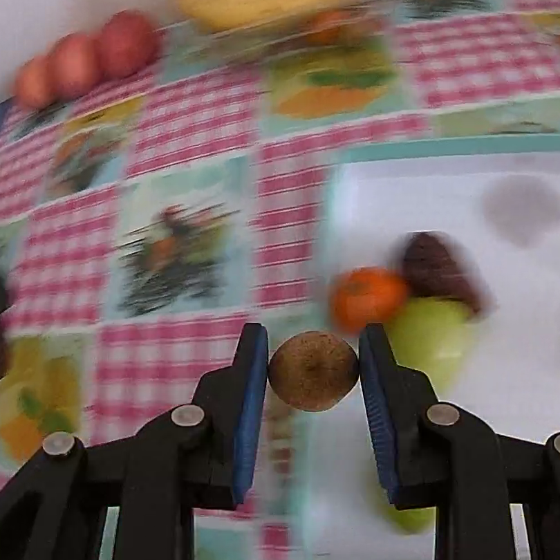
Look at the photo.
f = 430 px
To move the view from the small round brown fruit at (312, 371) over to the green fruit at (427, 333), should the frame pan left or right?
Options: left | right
right
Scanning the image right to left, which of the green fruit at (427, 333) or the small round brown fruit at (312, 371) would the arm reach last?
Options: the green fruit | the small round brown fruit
the small round brown fruit
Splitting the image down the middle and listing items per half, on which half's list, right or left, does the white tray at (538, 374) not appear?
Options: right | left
left
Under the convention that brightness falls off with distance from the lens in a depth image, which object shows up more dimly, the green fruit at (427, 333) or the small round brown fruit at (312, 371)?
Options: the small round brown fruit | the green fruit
the green fruit
